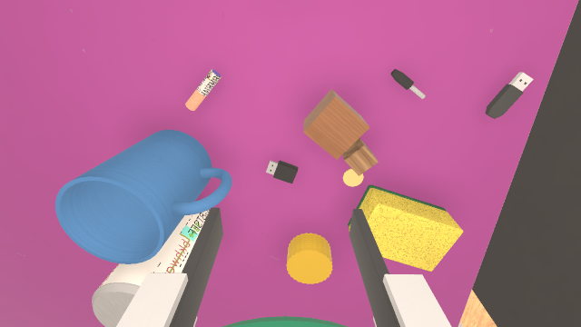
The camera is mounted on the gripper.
Left or right of the gripper: the battery seen at (202, 90)?
left
What is the lateral distance, with direction, from the gripper tips to the coin seen at (352, 178), in meters?
0.070 right
The block seen at (334, 124): how do the jaws need to move on all three axes to get there, in meters?
0.040 right, 0.034 up, 0.082 forward
Would you say the mug seen at (151, 178) is less than 0.2 metres from the gripper's fingertips?
Yes
Which way, and how far, should the hand shift sideways to be centered on the sponge seen at (408, 227), in meters?
0.120 right
tcp to the cube seen at (359, 157) along the approach axis, how far
Answer in meters.
0.095
Q: lateral offset of the plug seen at (282, 171) from the end effector's fingertips. Answer in meters.
0.005 left
